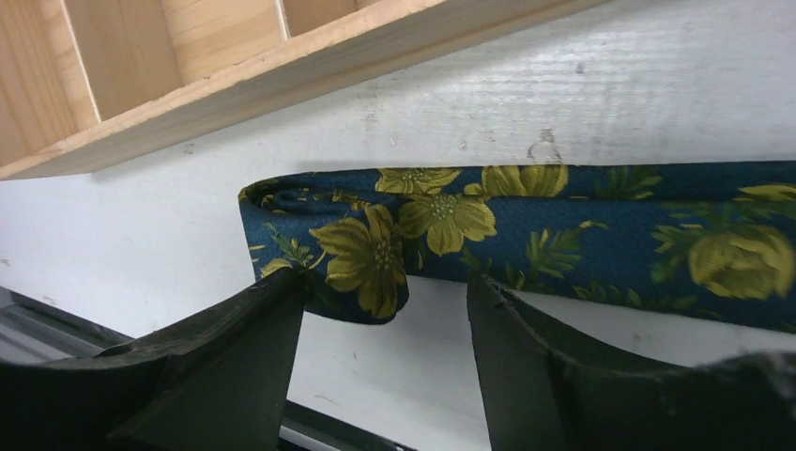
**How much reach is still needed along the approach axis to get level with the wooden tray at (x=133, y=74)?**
Approximately 9 centimeters.

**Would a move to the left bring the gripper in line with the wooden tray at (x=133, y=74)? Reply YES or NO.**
YES

